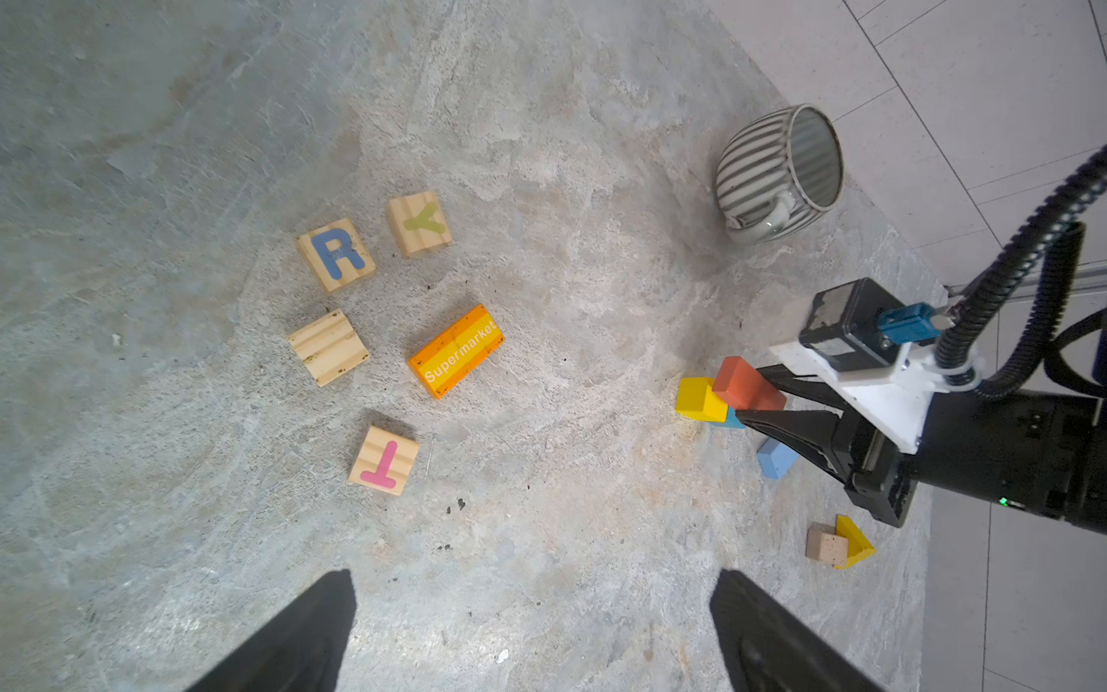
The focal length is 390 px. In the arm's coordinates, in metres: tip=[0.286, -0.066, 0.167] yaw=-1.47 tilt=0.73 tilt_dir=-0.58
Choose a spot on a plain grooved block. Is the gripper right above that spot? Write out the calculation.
Plain grooved block: pixel (328, 347)
Going straight down, the gripper lands at: (404, 484)
Offset right in the image ≈ -0.041 m
Offset up in the image ≈ 0.072 m
Image right, in the arm's axes = (cos(yaw), sin(yaw)) = (cos(-1.47), sin(-1.47)) = (0.101, -0.995)
Image up, in the arm's axes = (-sin(yaw), cos(yaw)) = (0.995, 0.101)
Move = offset right × image right + offset up × image up = -0.041 × (0.101, -0.995) + 0.072 × (0.995, 0.101) = (0.067, 0.048) m
New position = tip + move = (0.286, -0.066) + (0.067, 0.048) = (0.353, -0.018) m
Distance to move = √(0.067² + 0.048²) = 0.082 m
Lined up (within 0.02 m)? 0.082 ≥ 0.02, so no
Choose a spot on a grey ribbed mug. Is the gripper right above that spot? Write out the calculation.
Grey ribbed mug: pixel (778, 181)
Going straight down, the gripper lands at: (404, 484)
Offset right in the image ≈ 0.285 m
Offset up in the image ≈ 0.214 m
Image right, in the arm's axes = (cos(yaw), sin(yaw)) = (cos(-1.47), sin(-1.47)) = (0.101, -0.995)
Image up, in the arm's axes = (-sin(yaw), cos(yaw)) = (0.995, 0.101)
Move = offset right × image right + offset up × image up = 0.285 × (0.101, -0.995) + 0.214 × (0.995, 0.101) = (0.242, -0.262) m
New position = tip + move = (0.286, -0.066) + (0.242, -0.262) = (0.528, -0.328) m
Distance to move = √(0.242² + (-0.262)²) = 0.357 m
Lined up (within 0.02 m)? 0.357 ≥ 0.02, so no
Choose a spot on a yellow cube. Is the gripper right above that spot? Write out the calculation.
Yellow cube: pixel (701, 405)
Going straight down, the gripper lands at: (404, 484)
Offset right in the image ≈ 0.235 m
Offset up in the image ≈ 0.040 m
Image right, in the arm's axes = (cos(yaw), sin(yaw)) = (cos(-1.47), sin(-1.47)) = (0.101, -0.995)
Image up, in the arm's axes = (-sin(yaw), cos(yaw)) = (0.995, 0.101)
Move = offset right × image right + offset up × image up = 0.235 × (0.101, -0.995) + 0.040 × (0.995, 0.101) = (0.064, -0.230) m
New position = tip + move = (0.286, -0.066) + (0.064, -0.230) = (0.350, -0.296) m
Distance to move = √(0.064² + (-0.230)²) = 0.239 m
Lined up (within 0.02 m)? 0.239 ≥ 0.02, so no
